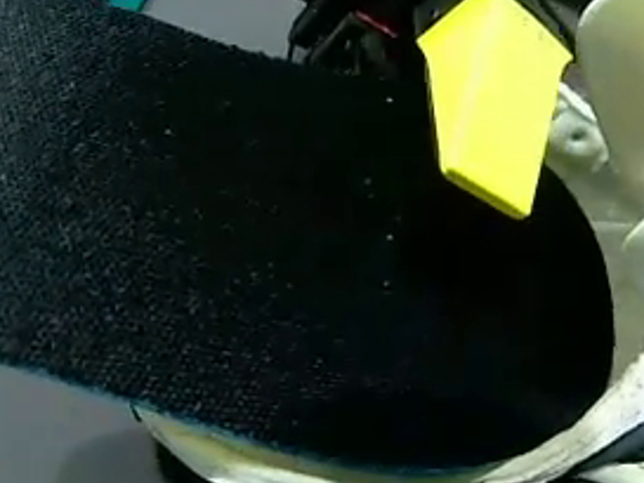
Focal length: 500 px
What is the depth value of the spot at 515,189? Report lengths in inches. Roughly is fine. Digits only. 3
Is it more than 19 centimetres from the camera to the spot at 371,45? no
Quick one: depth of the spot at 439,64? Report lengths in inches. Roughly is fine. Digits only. 3
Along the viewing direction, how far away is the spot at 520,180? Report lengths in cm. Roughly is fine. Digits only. 8
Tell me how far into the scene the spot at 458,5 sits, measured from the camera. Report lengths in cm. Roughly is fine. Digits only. 9
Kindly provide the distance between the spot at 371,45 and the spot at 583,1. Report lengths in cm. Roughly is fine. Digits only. 36
